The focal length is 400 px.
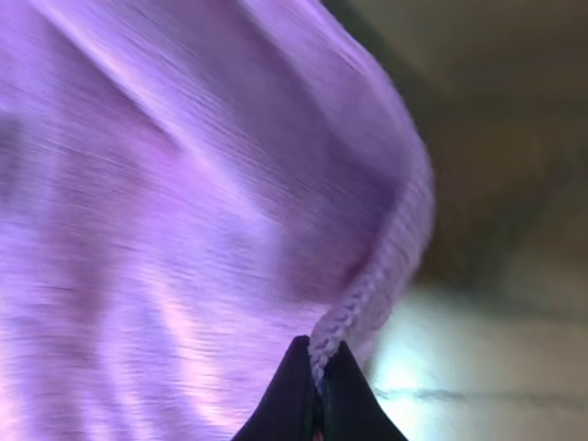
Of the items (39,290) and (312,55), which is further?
(39,290)

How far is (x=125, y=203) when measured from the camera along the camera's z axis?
137 millimetres

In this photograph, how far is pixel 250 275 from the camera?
0.419 ft

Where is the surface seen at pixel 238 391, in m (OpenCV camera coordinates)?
(-0.019, 0.059, 0.139)

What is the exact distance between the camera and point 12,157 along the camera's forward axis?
0.144m

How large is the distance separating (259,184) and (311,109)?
0.088 feet

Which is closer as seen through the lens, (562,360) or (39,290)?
(562,360)

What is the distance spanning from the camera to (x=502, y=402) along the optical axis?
0.114m

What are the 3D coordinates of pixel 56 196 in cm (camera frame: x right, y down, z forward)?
(-8.3, -0.8, 14.3)

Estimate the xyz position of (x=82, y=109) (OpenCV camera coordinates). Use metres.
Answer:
(-0.069, -0.036, 0.133)

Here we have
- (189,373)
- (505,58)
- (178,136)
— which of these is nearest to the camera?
(505,58)

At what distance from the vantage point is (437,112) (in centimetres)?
10.6

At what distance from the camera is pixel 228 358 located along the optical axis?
0.448ft

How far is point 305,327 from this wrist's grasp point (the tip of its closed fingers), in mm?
29

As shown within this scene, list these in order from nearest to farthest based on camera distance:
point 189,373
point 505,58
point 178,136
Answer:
point 505,58, point 178,136, point 189,373

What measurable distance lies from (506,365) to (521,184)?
5.2 centimetres

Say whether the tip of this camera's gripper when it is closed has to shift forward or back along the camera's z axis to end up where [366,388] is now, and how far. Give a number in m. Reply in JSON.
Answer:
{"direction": "back", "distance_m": 0.027}

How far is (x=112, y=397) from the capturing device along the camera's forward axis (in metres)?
0.157

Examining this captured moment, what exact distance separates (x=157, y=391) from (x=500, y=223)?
13.2cm

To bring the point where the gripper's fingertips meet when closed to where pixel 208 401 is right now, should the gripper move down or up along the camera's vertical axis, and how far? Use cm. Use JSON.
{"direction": "down", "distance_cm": 3.0}

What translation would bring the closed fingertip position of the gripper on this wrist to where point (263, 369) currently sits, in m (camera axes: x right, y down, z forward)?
(-0.014, 0.015, 0.038)

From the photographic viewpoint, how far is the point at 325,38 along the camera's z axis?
0.352ft

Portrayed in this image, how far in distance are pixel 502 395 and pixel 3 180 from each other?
18.2 cm

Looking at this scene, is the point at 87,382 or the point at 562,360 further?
the point at 87,382

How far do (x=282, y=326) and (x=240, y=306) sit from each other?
15mm

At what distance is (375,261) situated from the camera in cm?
11.2

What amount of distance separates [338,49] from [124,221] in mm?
90
